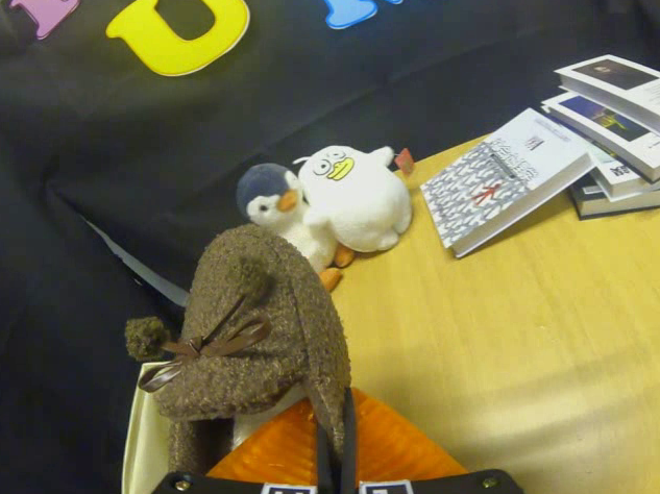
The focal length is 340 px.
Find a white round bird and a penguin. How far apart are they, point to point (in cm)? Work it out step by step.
White round bird: at (356, 193), depth: about 50.2 cm
Penguin: at (268, 193), depth: about 47.9 cm
Offset across the image: about 12.8 cm
Depth offset = 50.2 - 47.9 = 2.3 cm
Total distance = sqrt(offset across the image^2 + depth offset^2) = sqrt(12.8^2 + 2.3^2) = 13.0 cm
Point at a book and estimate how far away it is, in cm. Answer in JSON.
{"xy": [522, 165], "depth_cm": 41.2}
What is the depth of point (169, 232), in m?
0.958
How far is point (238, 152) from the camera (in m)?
0.796
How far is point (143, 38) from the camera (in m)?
0.553
